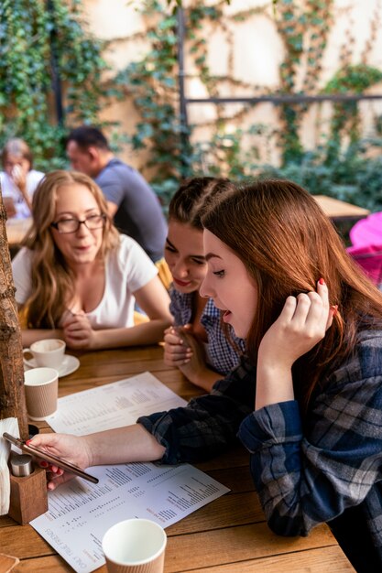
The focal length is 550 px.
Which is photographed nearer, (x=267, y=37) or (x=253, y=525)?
(x=253, y=525)

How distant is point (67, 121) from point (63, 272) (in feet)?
13.4

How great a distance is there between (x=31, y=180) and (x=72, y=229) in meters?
2.74

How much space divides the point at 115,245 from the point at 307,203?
115cm

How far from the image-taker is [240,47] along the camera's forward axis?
19.2ft

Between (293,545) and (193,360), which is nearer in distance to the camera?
(293,545)

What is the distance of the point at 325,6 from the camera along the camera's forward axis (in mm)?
5977

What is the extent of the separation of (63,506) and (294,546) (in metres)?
0.42

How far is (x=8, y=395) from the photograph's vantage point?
1021 mm

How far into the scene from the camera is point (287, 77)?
6.11 metres

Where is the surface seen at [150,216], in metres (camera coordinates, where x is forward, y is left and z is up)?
(3.61, 0.26, 0.46)

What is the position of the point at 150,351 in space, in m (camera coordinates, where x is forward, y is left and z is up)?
(1.81, 0.13, -0.21)

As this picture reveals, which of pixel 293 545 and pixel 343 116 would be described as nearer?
pixel 293 545

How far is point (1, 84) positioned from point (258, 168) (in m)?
2.79

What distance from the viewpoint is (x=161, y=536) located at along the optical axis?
0.79 metres

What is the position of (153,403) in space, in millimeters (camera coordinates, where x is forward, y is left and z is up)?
(1429, 98, -304)

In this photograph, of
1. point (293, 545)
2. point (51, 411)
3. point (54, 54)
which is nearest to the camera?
point (293, 545)

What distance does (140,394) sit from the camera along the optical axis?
1482 mm

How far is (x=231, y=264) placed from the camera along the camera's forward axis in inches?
39.8

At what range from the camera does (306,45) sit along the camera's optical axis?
239 inches

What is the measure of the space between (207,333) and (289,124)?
5005mm

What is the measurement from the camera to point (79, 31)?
5406 millimetres

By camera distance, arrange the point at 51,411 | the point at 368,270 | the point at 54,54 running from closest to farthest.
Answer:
the point at 51,411 → the point at 368,270 → the point at 54,54
